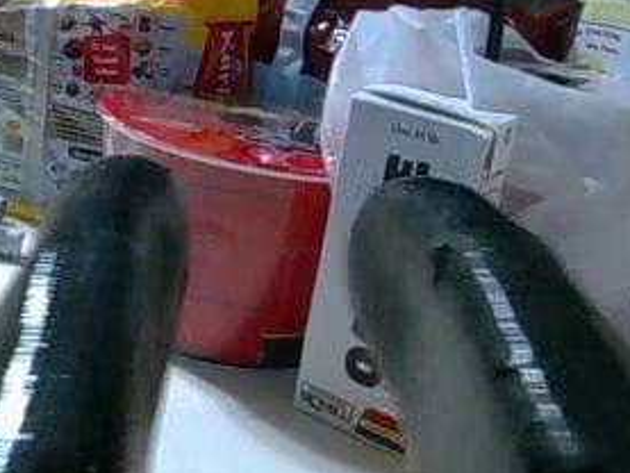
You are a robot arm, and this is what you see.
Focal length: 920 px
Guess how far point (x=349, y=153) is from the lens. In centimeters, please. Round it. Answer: Around 29 centimeters.
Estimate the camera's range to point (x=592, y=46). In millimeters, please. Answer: The depth is 375 millimeters.
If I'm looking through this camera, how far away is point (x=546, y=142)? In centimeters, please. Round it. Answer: The camera is 30 centimeters from point (x=546, y=142).
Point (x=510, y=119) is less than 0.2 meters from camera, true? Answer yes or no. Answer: No
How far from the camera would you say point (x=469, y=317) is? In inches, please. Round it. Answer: 3 inches from the camera.
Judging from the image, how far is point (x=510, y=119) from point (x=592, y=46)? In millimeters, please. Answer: Straight line: 112 millimeters.
